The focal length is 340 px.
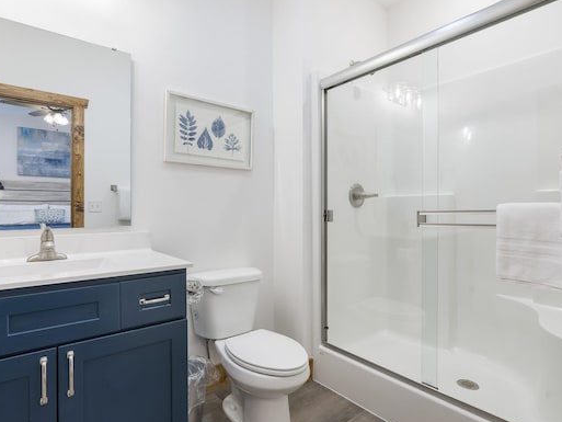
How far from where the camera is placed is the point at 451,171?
1993 mm

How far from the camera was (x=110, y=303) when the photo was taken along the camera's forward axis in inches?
45.4

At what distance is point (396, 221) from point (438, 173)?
0.37 m

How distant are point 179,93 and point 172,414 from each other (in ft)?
4.96

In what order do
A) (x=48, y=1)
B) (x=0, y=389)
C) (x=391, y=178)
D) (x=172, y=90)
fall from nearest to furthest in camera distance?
(x=0, y=389)
(x=48, y=1)
(x=172, y=90)
(x=391, y=178)

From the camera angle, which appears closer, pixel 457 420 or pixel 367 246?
pixel 457 420

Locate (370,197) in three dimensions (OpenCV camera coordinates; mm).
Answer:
(555, -81, 2158)

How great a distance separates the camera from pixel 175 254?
1.84 m

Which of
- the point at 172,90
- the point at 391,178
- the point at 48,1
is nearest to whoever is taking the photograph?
the point at 48,1

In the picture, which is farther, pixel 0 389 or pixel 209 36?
pixel 209 36

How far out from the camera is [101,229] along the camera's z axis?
1.60 metres

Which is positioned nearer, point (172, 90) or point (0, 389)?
point (0, 389)

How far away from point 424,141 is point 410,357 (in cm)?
120

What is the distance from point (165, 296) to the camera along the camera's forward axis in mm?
1282

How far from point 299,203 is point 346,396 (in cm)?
112

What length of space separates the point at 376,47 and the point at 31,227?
2.56 m

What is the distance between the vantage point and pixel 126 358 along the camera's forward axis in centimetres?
119

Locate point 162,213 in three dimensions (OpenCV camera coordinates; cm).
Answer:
(-63, 1, 179)

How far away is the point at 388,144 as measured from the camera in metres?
2.13

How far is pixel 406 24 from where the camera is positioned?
8.70 ft

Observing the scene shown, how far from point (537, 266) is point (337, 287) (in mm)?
1174

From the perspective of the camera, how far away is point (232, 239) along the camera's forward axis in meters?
2.07

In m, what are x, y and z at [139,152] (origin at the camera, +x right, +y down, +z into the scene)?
(-0.72, -0.29, 1.72)
